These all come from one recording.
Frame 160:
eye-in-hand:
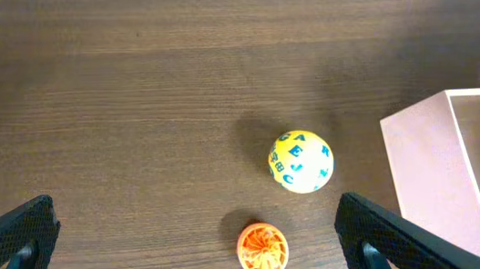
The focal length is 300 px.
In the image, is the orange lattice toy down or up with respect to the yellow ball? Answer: down
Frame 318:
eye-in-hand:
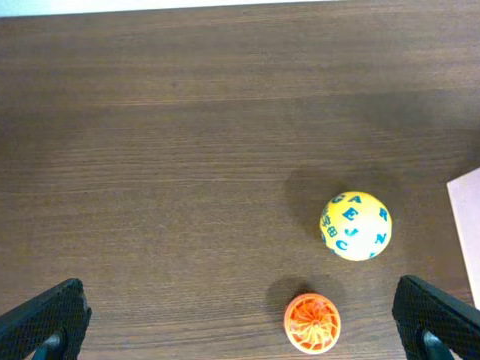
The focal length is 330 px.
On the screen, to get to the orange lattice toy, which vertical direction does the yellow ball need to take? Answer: down
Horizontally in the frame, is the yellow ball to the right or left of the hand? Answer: right
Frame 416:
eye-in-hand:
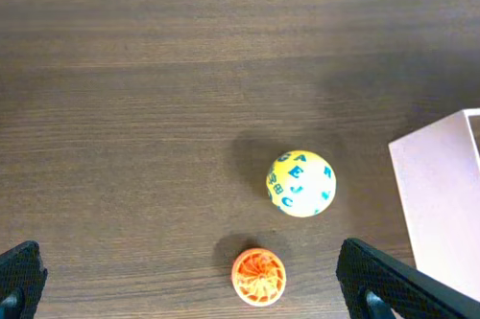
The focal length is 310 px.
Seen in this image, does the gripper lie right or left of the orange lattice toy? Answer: left
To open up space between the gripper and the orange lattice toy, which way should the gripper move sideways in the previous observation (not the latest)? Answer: left
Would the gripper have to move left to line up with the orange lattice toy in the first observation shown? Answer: no
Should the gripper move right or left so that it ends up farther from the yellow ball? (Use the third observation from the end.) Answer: left
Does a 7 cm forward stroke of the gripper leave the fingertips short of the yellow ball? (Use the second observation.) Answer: yes
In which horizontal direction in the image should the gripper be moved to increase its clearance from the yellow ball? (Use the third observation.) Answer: left
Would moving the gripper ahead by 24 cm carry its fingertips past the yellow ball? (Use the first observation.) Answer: yes
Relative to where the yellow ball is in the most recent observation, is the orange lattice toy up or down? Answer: down
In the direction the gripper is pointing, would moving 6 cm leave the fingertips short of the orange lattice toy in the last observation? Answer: yes
